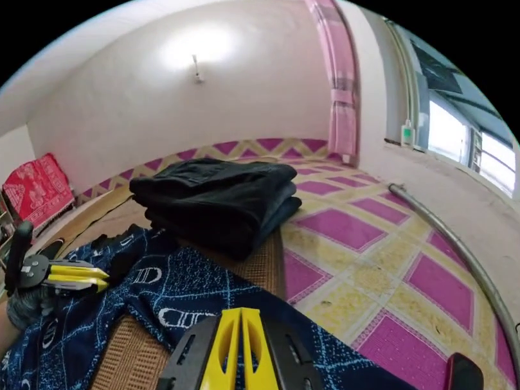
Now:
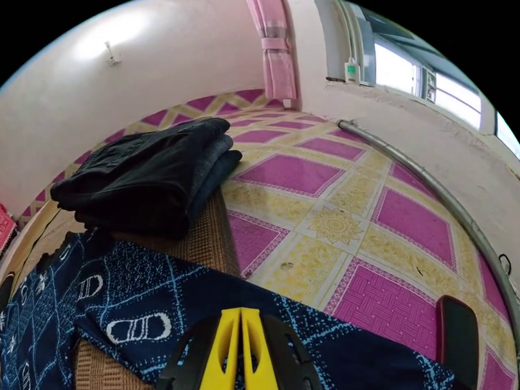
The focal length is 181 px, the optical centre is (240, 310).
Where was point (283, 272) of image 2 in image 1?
[322, 308]
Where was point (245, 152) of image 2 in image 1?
[304, 200]
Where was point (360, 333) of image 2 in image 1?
[377, 369]
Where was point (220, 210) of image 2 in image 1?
[277, 246]
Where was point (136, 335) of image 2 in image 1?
[186, 324]
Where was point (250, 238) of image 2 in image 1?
[299, 274]
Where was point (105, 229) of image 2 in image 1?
[172, 233]
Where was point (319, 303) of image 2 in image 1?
[347, 339]
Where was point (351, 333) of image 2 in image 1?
[369, 368]
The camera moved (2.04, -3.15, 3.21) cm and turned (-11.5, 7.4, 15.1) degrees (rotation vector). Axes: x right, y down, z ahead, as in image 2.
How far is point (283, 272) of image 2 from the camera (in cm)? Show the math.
Match in image 1: (322, 308)
Lens distortion: too large to triangulate
Depth by eye ≈ 20.7 cm
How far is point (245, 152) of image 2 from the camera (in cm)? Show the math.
Match in image 1: (304, 200)
Lens distortion: too large to triangulate
Depth by eye ≈ 38.6 cm
